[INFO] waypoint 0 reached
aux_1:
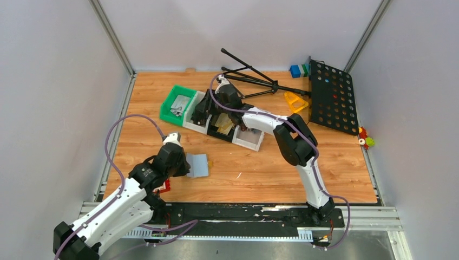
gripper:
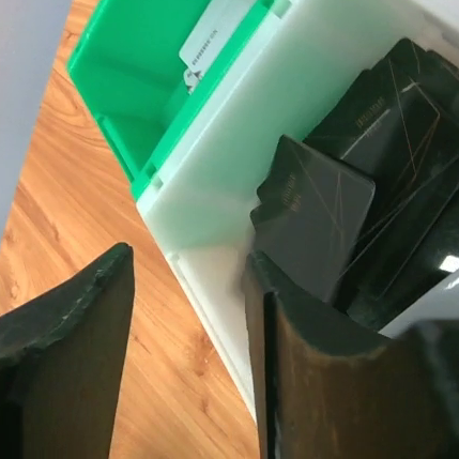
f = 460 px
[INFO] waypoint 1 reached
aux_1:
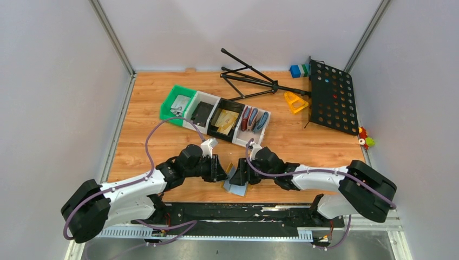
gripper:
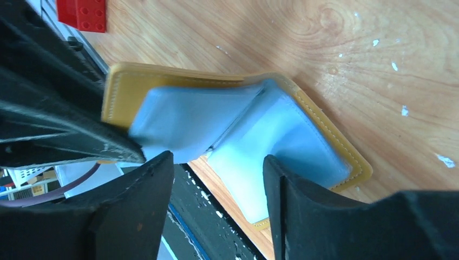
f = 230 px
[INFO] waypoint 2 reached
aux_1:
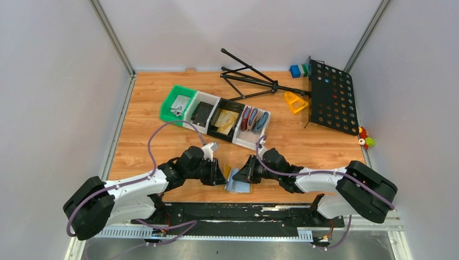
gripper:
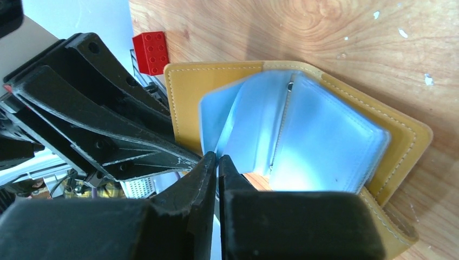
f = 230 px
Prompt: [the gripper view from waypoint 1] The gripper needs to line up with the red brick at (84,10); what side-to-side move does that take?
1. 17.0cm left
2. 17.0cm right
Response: 1

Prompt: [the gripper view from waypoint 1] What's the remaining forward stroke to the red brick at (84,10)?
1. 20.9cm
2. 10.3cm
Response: 1

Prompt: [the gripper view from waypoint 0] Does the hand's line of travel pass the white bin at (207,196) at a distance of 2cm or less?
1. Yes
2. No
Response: 2

